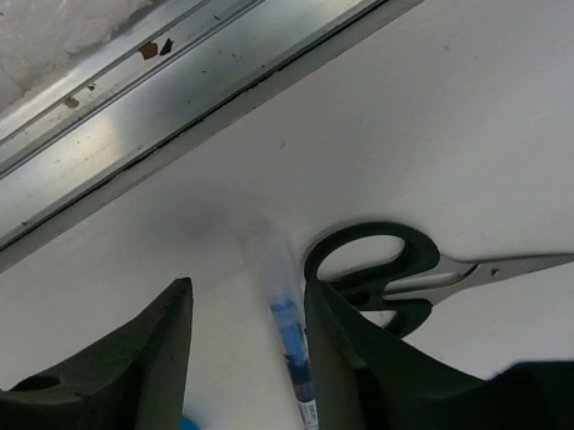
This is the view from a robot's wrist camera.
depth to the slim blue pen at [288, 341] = 19.0 centimeters
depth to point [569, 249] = 20.2 centimeters
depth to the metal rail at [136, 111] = 15.3 centimeters
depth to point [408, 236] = 18.0 centimeters
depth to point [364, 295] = 18.7 centimeters
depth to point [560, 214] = 19.2 centimeters
